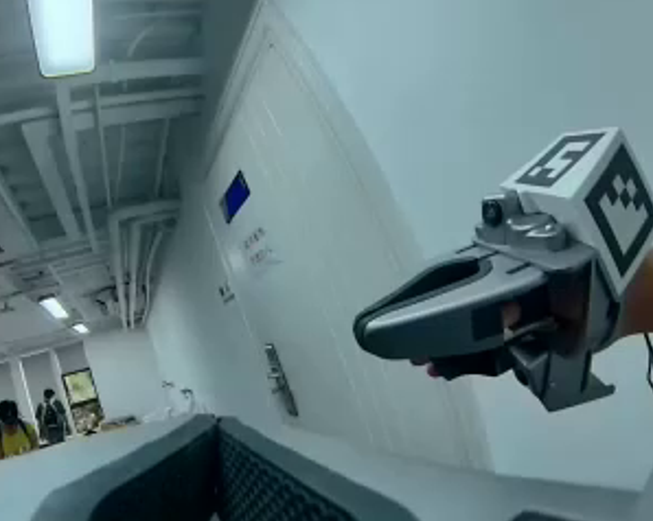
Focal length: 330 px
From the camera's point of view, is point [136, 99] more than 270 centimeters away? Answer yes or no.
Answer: No
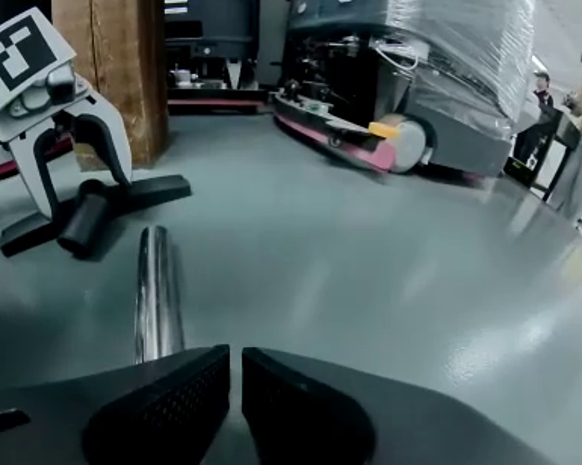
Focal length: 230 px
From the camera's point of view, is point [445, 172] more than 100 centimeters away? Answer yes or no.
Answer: No
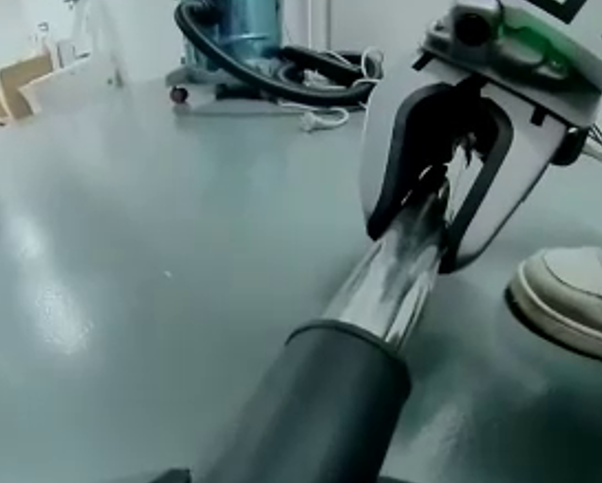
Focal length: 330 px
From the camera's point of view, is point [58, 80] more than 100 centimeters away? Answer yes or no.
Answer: Yes
